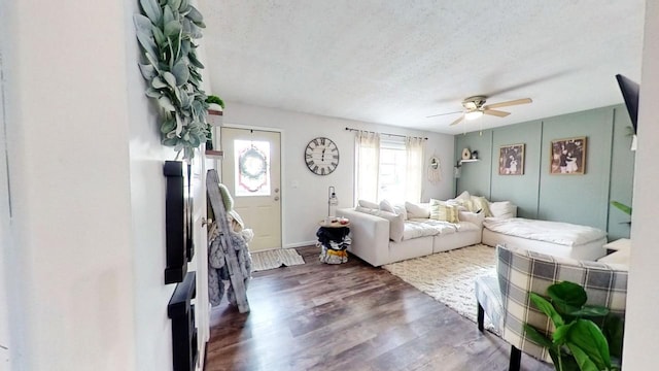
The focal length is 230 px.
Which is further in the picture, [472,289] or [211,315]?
[472,289]

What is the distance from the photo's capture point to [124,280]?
1.09 feet

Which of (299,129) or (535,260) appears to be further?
(299,129)

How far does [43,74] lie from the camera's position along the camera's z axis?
0.92 feet

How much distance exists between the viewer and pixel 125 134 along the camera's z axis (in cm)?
33

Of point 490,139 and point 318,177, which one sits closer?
point 318,177

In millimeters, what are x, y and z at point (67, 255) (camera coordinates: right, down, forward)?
(-336, 89, 293)

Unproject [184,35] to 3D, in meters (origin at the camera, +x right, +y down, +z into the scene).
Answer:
(-0.31, -0.32, 0.49)

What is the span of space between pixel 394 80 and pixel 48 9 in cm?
267

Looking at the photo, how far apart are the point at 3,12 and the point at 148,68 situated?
15 cm

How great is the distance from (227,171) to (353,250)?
2.22 metres

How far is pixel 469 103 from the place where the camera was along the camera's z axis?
3.00m

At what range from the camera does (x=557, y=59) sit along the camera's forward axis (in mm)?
2045

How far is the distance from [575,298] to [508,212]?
3944mm

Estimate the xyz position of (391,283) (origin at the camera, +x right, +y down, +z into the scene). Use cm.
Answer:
(70, 110, 256)

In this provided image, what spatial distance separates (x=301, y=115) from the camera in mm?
3852

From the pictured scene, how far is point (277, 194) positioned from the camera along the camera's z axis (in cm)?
377

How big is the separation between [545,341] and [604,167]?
4.06 m

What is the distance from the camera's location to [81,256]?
30cm

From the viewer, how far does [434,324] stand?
6.24ft

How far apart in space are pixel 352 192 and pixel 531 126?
350cm

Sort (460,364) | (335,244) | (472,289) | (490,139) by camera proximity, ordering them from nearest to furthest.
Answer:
(460,364)
(472,289)
(335,244)
(490,139)

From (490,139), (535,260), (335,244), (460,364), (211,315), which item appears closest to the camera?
(535,260)
